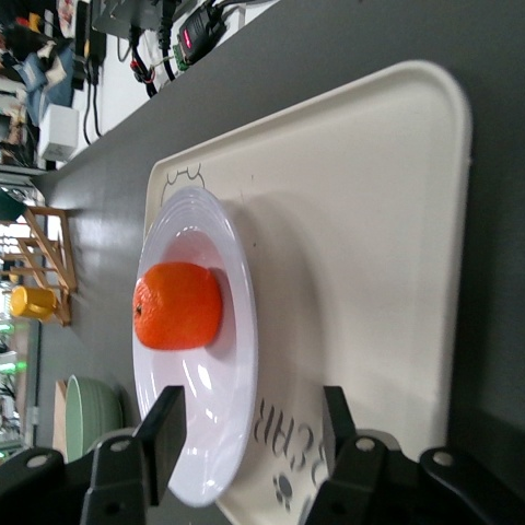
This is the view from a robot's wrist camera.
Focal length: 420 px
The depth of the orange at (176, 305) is 29.3 cm.
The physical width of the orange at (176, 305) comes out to 6.2 cm.
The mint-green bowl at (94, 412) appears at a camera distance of 52.5 cm.
